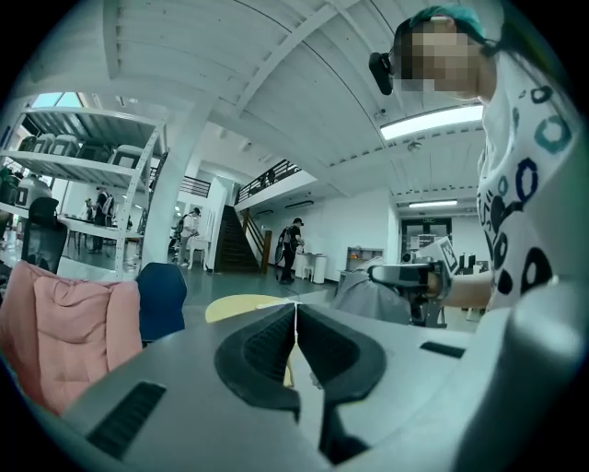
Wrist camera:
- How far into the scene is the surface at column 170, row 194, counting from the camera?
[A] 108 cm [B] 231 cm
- A
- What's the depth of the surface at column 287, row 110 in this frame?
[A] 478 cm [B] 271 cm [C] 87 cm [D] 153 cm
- D
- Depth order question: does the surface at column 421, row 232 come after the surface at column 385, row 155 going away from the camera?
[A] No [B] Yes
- B
